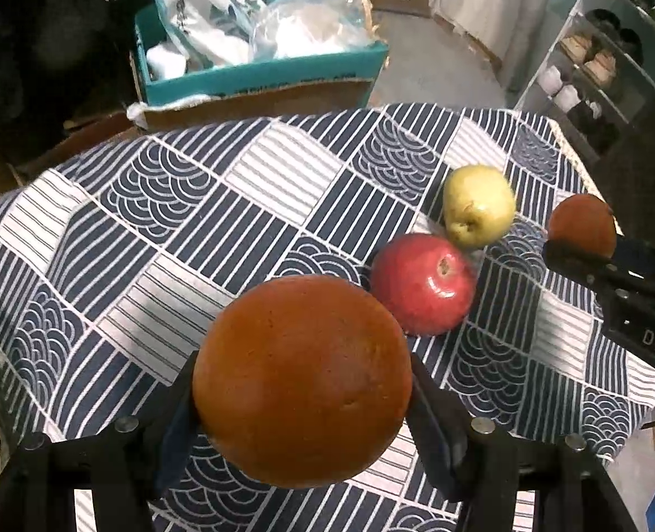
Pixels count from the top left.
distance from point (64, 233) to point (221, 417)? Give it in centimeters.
21 cm
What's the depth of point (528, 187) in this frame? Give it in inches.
13 in
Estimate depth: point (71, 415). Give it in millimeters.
148 mm
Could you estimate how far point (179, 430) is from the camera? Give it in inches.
3 in
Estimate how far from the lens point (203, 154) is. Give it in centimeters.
25 cm
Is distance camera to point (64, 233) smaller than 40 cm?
yes
